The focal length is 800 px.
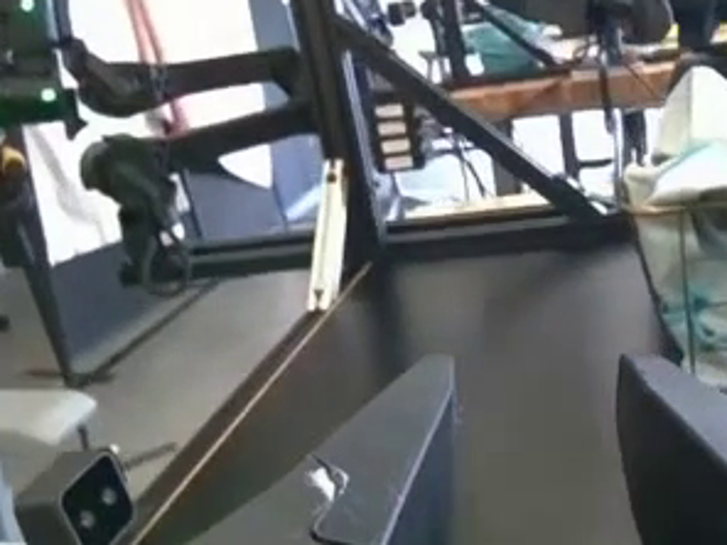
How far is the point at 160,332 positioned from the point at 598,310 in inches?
119.77

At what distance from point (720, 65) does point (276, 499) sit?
0.648m

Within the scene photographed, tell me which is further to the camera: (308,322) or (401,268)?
(401,268)

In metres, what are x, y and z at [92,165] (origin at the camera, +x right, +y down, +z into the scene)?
(-0.262, -0.105, 0.833)

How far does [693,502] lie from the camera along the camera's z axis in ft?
0.255

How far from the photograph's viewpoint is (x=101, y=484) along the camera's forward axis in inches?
16.78

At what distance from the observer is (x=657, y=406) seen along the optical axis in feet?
0.284

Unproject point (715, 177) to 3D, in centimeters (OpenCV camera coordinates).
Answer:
(16.7, -4.5, 36.1)

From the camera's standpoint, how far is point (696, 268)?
0.392 metres

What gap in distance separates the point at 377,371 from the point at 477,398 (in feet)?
0.302

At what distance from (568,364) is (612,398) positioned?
55 millimetres

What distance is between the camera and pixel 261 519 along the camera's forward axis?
0.065 m

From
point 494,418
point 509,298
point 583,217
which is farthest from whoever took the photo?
point 583,217

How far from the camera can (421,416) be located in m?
0.084

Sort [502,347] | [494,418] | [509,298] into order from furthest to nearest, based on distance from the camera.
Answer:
[509,298] > [502,347] > [494,418]

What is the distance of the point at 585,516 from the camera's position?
363 millimetres

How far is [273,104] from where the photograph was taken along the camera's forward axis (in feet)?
2.855

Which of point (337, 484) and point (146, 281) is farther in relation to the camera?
point (146, 281)

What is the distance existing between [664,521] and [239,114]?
836 millimetres

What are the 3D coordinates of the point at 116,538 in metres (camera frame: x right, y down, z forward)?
(-0.122, 0.135, 0.427)

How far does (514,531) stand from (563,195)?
16.42 inches

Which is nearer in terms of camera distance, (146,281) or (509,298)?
(509,298)

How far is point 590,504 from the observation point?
14.65 inches
